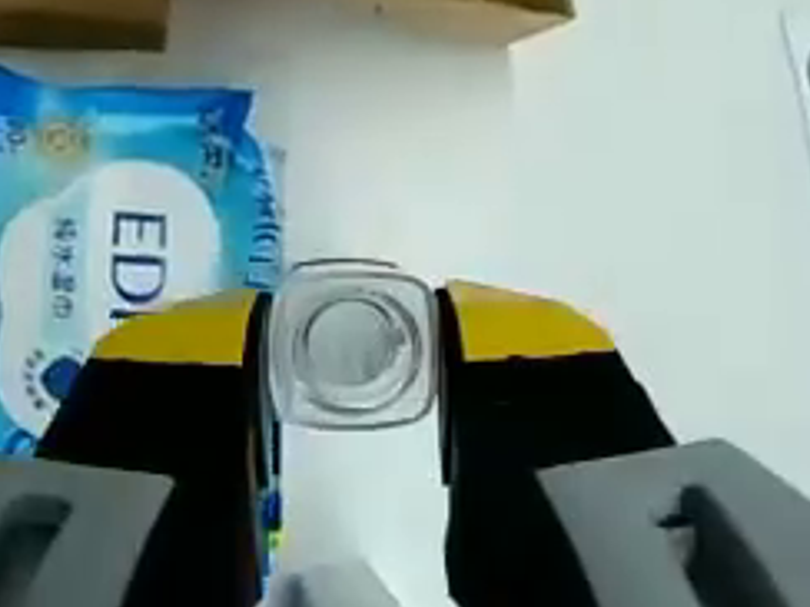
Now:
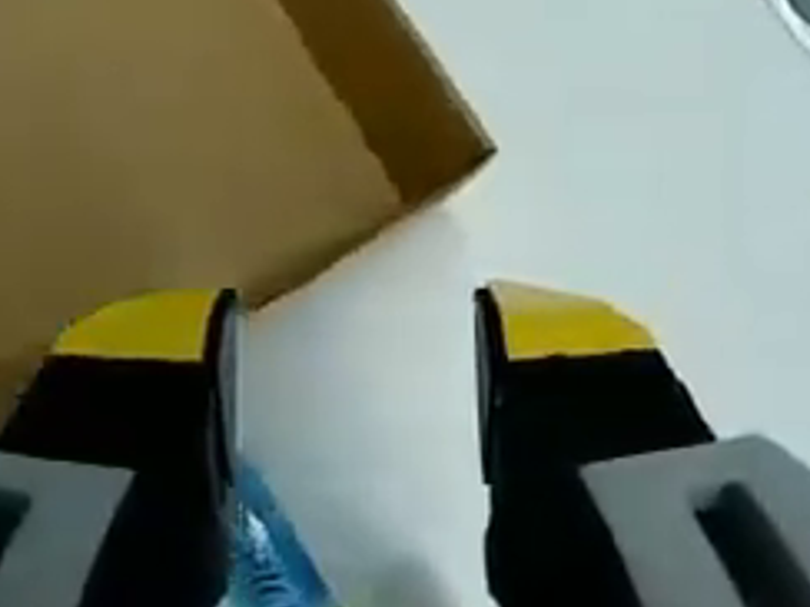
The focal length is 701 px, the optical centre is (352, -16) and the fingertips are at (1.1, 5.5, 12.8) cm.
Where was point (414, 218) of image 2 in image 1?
[491, 18]
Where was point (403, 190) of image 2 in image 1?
out of view
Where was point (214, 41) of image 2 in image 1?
out of view
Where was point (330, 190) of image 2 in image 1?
out of view
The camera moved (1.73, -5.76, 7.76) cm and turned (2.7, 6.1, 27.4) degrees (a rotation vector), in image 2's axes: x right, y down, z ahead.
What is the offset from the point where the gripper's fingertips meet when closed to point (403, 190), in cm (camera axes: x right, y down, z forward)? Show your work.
In image 1: out of view, so can't triangulate
Depth: about 21.7 cm
Right of the camera: about 1.6 cm
Down from the camera: about 6.6 cm
From the fingertips = (right, down, depth) - fingertips = (1.6, 6.6, 21.7) - (1.1, 5.5, 12.8) = (0.5, 1.1, 8.9) cm
Would closing now pinch that exact spot? no
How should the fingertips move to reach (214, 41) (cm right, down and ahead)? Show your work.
In image 1: out of view, so can't triangulate
Depth: about 22.8 cm
Right of the camera = (x - centre x) * depth / focal length = (214 - 352) * 22.8 / 701 = -4.5 cm
Down from the camera = (y - centre y) * depth / focal length = (41 - (-16)) * 22.8 / 701 = 1.9 cm
From the fingertips = (right, down, depth) - fingertips = (-4.5, 1.9, 22.8) - (1.1, 5.5, 12.8) = (-5.6, -3.6, 10.0) cm
Would closing now pinch that exact spot? no
